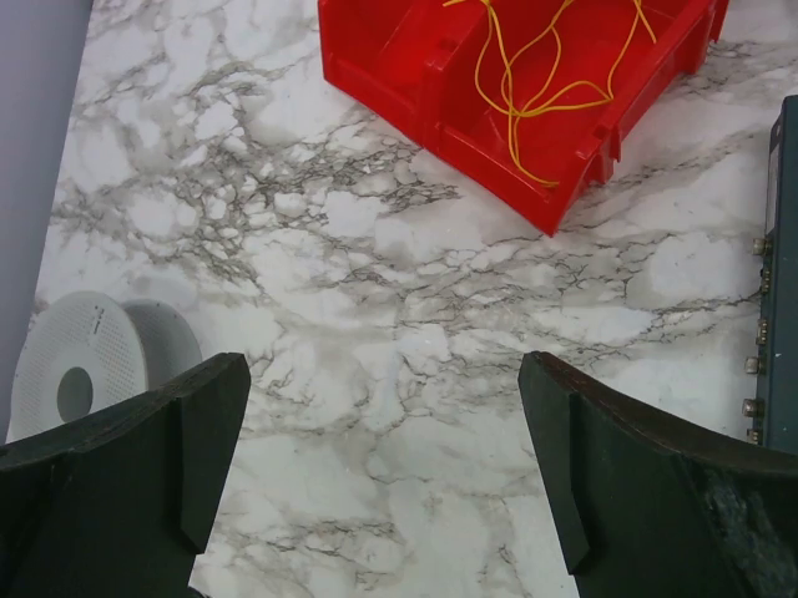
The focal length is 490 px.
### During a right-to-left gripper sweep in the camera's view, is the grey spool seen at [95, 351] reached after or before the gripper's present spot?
after

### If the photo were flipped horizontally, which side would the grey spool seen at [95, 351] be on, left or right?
right

